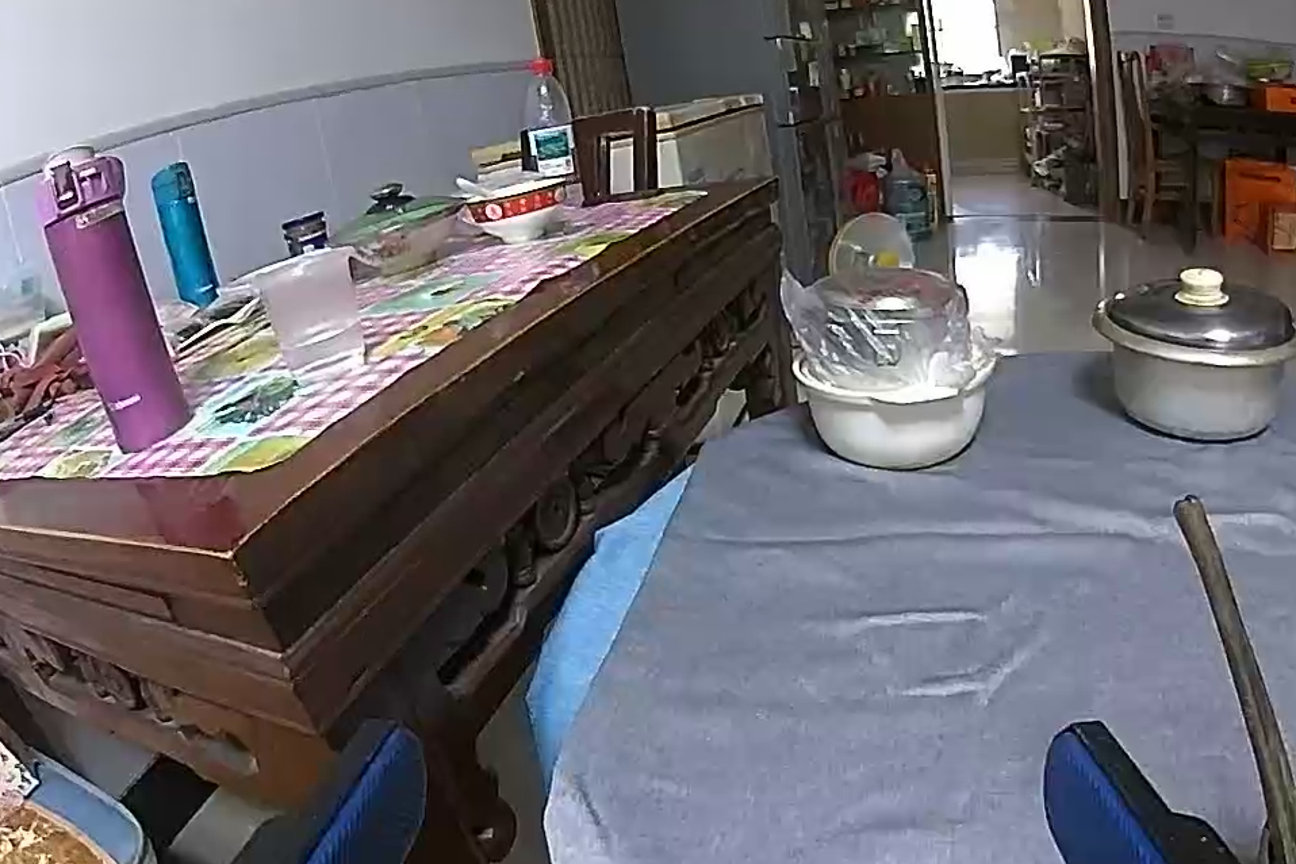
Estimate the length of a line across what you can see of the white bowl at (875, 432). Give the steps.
Real size ≈ 15.1 cm
Edges: (811, 413), (981, 416)
Size in pixels = √((981 - 811)² + (416 - 413)²) = 170 px
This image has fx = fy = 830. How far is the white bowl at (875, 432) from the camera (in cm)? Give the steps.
Distance from the camera = focal length · real size / size in pixels = 830 · 15.1 / 170 = 73.7 cm
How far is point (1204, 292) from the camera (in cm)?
66.8
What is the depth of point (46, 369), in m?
0.761
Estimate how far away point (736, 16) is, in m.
2.735
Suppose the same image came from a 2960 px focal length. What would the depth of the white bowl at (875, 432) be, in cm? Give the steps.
Distance from the camera = focal length · real size / size in pixels = 2960 · 15.1 / 170 = 262.9 cm
